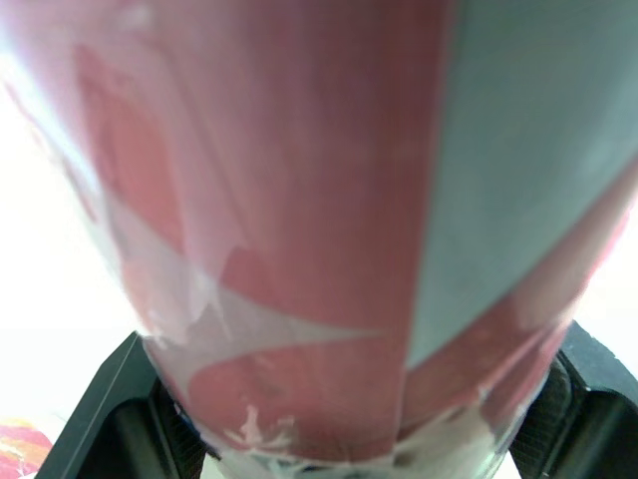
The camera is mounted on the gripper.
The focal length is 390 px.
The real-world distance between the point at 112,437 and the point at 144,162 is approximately 0.043 meters.
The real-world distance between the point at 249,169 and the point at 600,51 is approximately 0.041 meters.
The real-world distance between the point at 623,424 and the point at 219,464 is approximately 0.064 meters.
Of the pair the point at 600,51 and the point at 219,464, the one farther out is the point at 219,464.
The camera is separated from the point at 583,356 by 0.063 meters.
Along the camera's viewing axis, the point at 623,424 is 0.056 meters out.
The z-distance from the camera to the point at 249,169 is 0.046 meters.
